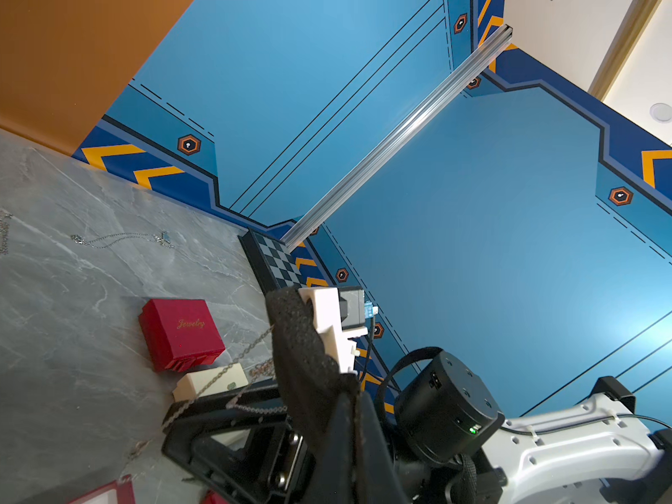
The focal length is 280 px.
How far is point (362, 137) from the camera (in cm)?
85.5
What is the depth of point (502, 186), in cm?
75.9
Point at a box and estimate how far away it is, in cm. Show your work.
Position in the image: (183, 338)
Opposite edges: (170, 299), (192, 366)
Size in the image = sqrt((192 - 170)^2 + (366 - 299)^2) = 71 px
Actual size: about 9.1 cm
Depth = focal length * actual size / size in the image = 280 * 9.1 / 71 = 35.9 cm
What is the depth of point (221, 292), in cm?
54.4
